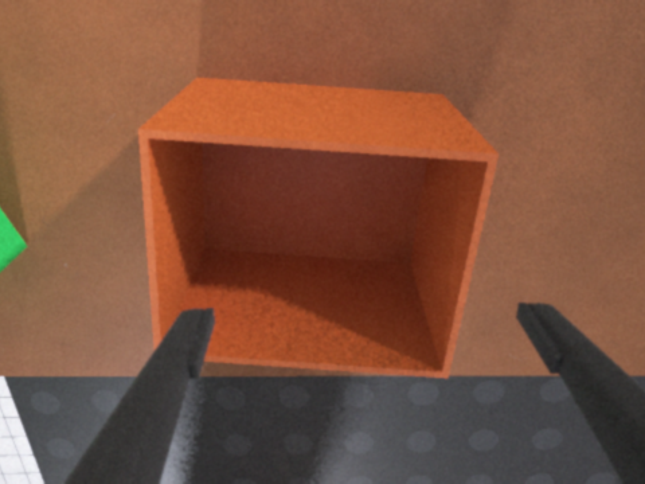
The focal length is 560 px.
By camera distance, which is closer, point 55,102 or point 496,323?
point 55,102

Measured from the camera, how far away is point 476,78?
235mm

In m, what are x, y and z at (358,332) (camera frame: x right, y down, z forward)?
(0.014, 0.035, 0.215)

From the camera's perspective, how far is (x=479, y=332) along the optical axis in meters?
0.293

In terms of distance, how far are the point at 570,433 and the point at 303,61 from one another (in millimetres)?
256

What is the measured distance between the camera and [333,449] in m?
0.331

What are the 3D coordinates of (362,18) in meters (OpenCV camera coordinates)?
(0.016, -0.090, 0.225)

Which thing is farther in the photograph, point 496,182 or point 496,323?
point 496,323

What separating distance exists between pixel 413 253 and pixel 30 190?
18.3 cm

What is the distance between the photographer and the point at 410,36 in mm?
228

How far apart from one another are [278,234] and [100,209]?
0.086 metres

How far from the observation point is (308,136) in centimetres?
16.5

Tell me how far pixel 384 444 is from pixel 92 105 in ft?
0.796

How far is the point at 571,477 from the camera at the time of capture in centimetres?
34.0

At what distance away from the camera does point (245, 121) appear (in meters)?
0.175

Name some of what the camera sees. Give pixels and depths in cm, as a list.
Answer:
- bin (315, 222): 26.1 cm

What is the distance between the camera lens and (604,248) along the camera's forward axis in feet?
0.888
